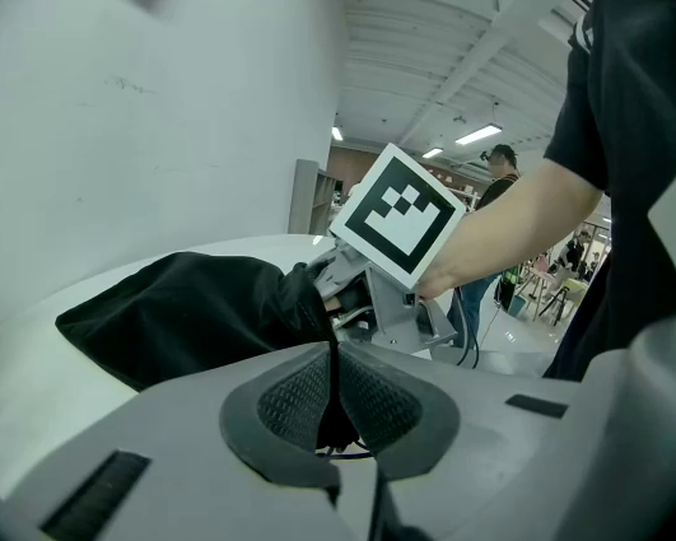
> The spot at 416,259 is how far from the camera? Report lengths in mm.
The depth is 114mm.
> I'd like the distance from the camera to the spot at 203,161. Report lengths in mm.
The spot at 203,161 sits about 378mm away.
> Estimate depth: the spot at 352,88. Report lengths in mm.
About 2423mm from the camera.
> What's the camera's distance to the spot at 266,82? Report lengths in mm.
Its depth is about 474mm.
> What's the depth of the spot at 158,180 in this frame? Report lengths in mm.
276mm or so.
